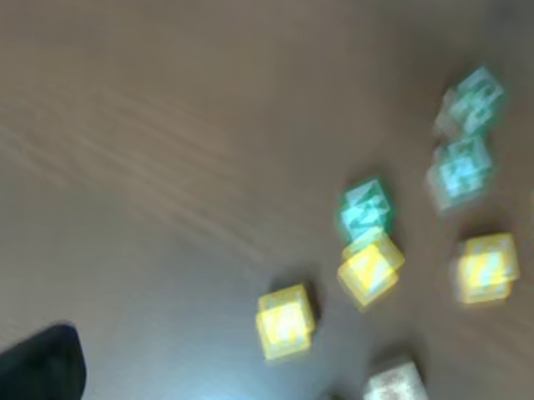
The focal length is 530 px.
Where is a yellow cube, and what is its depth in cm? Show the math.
Position in the image: (486, 265)
Endpoints: (457, 272), (516, 264)
Apparent size = sqrt((516 - 457)^2 + (272 - 264)^2) = 60 px
Real size ≈ 3.8 cm
Depth = focal length * real size / apparent size = 530 * 3.8 / 60 = 33.6 cm
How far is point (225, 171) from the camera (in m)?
0.376
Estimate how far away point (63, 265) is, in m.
0.370
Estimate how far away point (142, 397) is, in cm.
35.6
